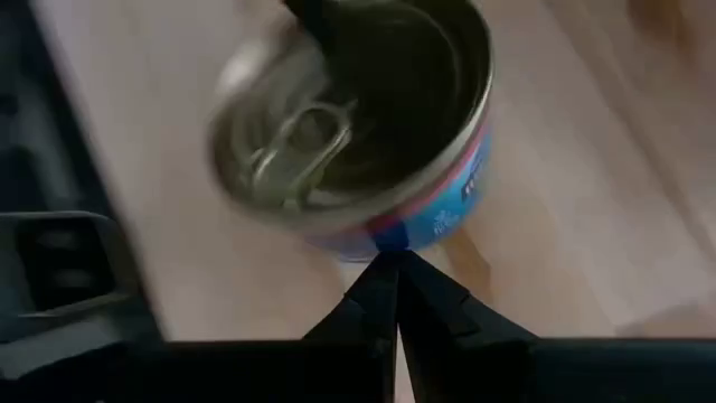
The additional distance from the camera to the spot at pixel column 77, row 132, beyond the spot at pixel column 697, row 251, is 6.4 cm.
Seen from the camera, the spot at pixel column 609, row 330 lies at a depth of 13.8 cm.
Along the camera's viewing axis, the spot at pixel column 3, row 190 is 15.7 cm out.
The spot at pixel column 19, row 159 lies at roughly 17.1 cm from the camera.
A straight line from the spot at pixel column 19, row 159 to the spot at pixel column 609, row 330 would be 26.9 cm long.
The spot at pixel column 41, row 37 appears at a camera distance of 20.6 cm.
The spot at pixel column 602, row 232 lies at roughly 13.9 cm from the camera.
